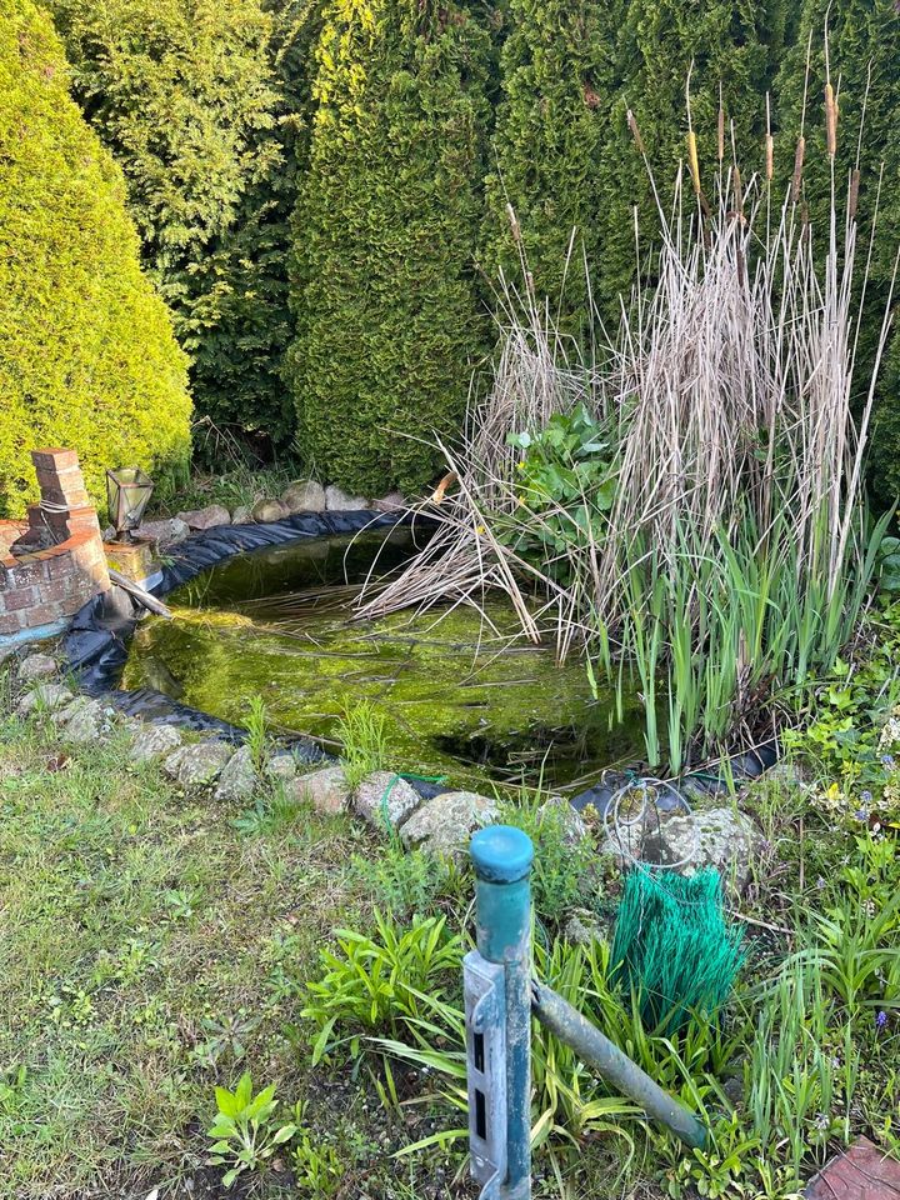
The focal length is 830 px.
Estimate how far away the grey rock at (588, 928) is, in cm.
156.3
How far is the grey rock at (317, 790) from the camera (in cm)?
200.6
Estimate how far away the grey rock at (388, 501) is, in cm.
463.7
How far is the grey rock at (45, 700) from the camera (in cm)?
248.8
